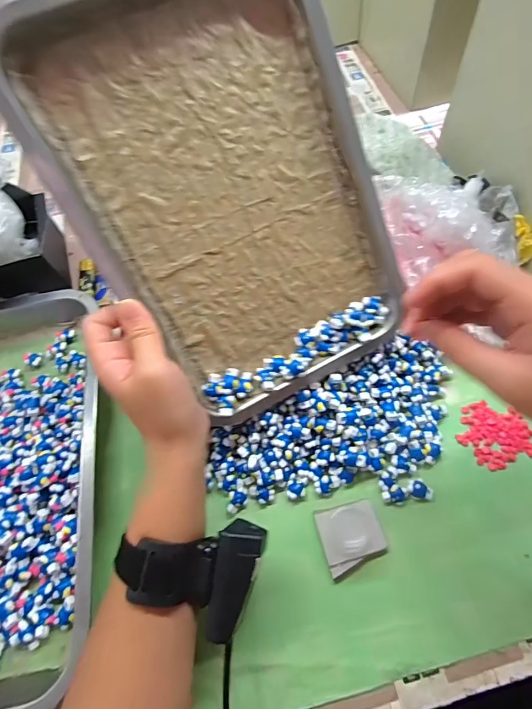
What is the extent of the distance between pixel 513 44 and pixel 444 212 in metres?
0.171

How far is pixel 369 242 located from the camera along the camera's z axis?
0.326 meters

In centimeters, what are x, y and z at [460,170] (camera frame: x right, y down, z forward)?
(24.9, -23.6, 48.1)

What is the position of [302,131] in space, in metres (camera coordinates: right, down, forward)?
(0.028, -0.171, 0.290)

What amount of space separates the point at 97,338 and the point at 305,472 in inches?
8.13

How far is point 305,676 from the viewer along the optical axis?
1.030 ft

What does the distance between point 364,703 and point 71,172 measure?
416mm

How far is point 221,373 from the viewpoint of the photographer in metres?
0.346

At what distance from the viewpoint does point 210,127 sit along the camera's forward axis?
0.271 metres

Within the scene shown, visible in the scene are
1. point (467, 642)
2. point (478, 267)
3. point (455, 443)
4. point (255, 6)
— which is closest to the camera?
point (478, 267)

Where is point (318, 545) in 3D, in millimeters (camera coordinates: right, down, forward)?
(45, 158, 347)

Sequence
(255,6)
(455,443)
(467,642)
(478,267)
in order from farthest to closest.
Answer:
(455,443)
(467,642)
(255,6)
(478,267)

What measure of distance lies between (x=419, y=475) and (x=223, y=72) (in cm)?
35.7

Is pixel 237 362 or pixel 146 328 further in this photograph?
pixel 237 362

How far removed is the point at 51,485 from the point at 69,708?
0.156 m

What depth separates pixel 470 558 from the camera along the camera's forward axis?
1.083 ft

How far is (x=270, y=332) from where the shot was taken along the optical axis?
0.345 meters

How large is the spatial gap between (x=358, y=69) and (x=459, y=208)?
0.424m

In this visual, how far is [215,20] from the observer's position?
25.1 centimetres

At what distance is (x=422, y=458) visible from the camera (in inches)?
13.99

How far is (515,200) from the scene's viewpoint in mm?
396

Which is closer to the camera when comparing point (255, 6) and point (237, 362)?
point (255, 6)

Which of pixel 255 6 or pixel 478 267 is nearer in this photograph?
pixel 478 267
